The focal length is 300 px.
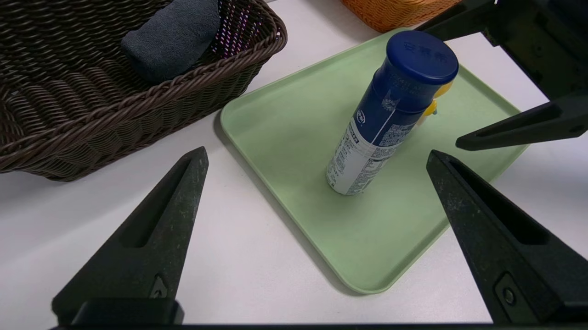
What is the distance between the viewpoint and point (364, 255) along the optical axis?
298mm

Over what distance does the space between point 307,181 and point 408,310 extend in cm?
16.1

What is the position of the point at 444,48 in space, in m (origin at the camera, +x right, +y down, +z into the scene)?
(0.100, -0.079, 0.196)

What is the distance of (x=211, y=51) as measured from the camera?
1.293 feet

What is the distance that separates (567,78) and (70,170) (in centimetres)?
39.2

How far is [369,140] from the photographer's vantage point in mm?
242

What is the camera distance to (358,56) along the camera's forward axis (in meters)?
0.456

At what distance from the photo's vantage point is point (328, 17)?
50.3 cm

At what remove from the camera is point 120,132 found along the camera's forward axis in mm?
264

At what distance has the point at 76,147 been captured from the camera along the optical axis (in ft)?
0.777

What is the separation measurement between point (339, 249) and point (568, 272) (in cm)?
23.8

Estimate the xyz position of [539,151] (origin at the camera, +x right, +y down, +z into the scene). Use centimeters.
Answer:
(34.6, -2.2, 41.2)

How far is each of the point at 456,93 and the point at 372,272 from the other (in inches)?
12.42

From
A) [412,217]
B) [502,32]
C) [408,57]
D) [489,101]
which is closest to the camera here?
[408,57]

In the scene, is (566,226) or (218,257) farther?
(566,226)

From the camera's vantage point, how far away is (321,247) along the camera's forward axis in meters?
0.294

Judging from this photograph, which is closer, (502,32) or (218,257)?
(502,32)

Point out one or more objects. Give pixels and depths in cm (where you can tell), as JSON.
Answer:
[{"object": "orange basket", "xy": [395, 11]}, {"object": "brown basket", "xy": [92, 119], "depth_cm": 21.9}]
